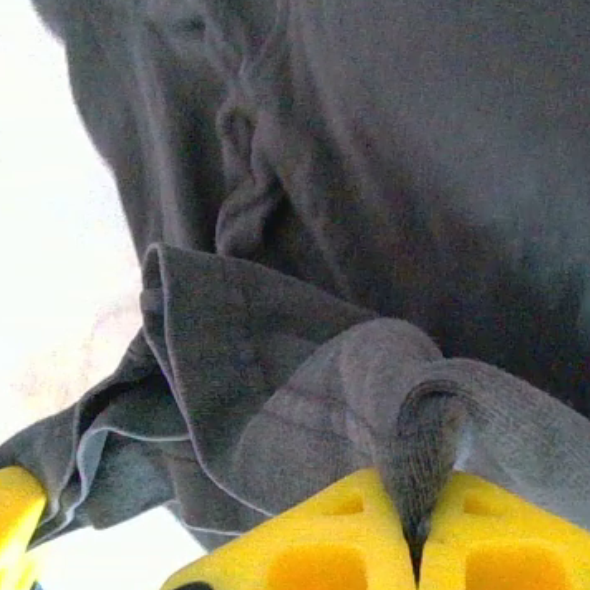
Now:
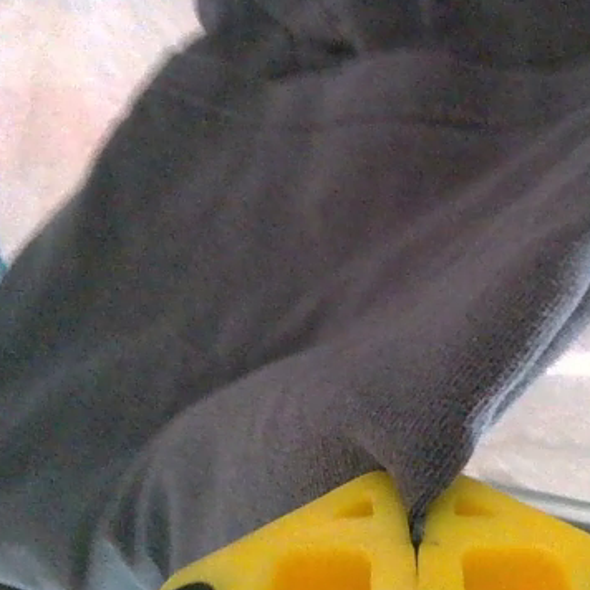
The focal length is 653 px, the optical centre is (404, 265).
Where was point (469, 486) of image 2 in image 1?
on the gripper
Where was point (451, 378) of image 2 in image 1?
moved
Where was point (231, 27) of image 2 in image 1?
hidden
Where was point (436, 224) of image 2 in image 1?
out of view
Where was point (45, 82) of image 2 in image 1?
hidden
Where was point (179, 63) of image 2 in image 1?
hidden
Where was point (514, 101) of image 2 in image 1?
out of view
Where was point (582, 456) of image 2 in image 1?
out of view
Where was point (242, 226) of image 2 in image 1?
out of view
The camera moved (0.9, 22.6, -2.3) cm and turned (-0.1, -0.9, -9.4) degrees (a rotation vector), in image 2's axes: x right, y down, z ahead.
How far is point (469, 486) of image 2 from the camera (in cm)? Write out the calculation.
In image 1: it moves with the camera, so can't triangulate
Depth ≈ 8.4 cm
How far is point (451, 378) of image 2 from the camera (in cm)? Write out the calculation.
In image 1: it moved, so can't triangulate
Depth ≈ 10.5 cm
